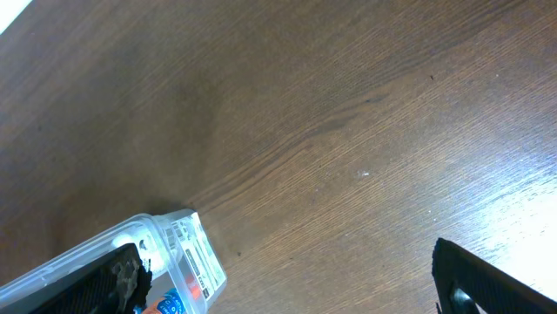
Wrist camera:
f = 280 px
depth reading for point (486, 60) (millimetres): 288
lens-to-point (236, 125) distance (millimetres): 353
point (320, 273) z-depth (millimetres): 332
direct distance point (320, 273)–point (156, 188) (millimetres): 240
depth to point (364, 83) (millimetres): 317
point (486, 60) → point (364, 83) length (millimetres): 122
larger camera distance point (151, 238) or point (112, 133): point (112, 133)
